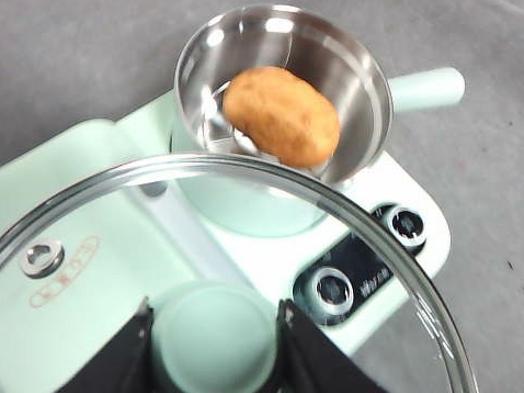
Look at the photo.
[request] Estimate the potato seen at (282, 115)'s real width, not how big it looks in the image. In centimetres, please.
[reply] 5.9 centimetres
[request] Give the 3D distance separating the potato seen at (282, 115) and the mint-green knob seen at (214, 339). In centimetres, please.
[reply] 26.6 centimetres
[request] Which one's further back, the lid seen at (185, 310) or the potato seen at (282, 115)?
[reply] The potato
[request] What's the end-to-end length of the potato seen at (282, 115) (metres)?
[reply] 0.093 metres
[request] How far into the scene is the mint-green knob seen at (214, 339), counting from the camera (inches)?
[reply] 4.1 inches
